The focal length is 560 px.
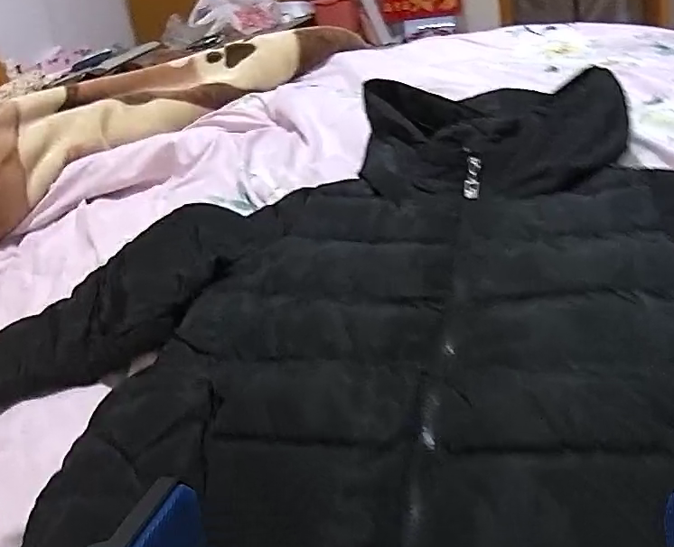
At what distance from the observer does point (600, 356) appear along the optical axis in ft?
1.005

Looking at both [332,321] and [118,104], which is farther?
[118,104]

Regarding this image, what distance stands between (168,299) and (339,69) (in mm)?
880

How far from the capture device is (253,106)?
3.359 ft

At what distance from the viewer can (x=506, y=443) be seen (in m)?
0.269

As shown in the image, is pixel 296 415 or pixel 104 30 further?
pixel 104 30

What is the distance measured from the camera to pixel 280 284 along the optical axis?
46.0cm

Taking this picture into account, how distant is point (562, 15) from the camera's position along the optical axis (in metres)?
2.763

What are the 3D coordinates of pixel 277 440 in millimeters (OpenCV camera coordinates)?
(-36, 96, 314)

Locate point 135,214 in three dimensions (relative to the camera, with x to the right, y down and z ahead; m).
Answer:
(-0.289, -0.087, 0.756)

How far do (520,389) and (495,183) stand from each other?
0.898 feet

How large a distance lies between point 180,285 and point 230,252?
5.4cm

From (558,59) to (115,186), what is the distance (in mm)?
861

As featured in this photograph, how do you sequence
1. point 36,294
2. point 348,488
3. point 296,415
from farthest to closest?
point 36,294
point 296,415
point 348,488

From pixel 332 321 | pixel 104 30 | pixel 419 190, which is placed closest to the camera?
pixel 332 321

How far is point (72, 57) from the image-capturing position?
187.8 centimetres

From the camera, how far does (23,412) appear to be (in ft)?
1.490

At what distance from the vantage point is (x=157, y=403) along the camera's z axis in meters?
0.365

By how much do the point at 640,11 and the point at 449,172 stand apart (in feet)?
9.818

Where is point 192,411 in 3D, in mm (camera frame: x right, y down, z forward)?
(-97, 88, 352)

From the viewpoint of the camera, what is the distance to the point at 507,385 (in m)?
0.305

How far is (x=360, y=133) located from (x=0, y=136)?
2.057 feet
